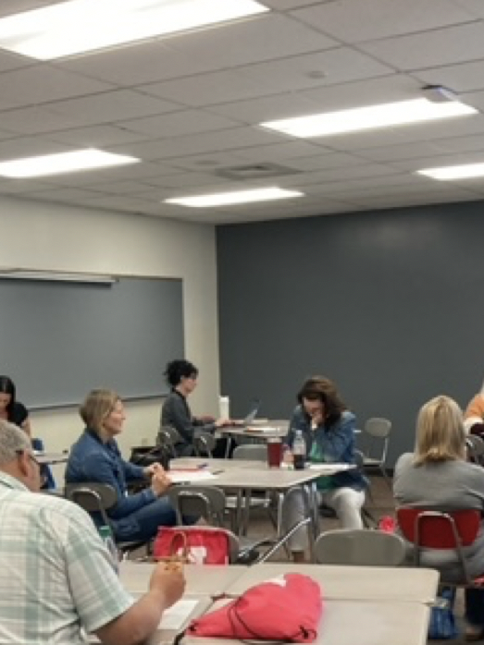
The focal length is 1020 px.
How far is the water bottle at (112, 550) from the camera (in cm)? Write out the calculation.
Edges: (103, 525), (119, 569)
True size ≈ 14.7 cm
Apparent size = √((119 − 103)² + (569 − 525)²) = 47 px
Depth = focal length × true size / apparent size = 1020 × 14.7 / 47 = 319.0 cm
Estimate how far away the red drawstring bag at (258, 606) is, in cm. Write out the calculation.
Edges: (191, 625), (320, 624)
True size ≈ 31.4 cm
Apparent size = √((320 − 191)² + (625 − 624)²) = 129 px
Depth = focal length × true size / apparent size = 1020 × 31.4 / 129 = 248.3 cm
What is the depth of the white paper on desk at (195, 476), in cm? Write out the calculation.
Edges: (170, 479), (217, 475)
True size ≈ 25.4 cm
Apparent size = √((217 − 170)² + (479 − 475)²) = 47 px
Depth = focal length × true size / apparent size = 1020 × 25.4 / 47 = 551.2 cm
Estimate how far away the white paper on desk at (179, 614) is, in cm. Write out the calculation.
Edges: (160, 629), (199, 599)
True size ≈ 13.0 cm
Apparent size = √((199 − 160)² + (629 − 599)²) = 49 px
Depth = focal length × true size / apparent size = 1020 × 13.0 / 49 = 270.6 cm
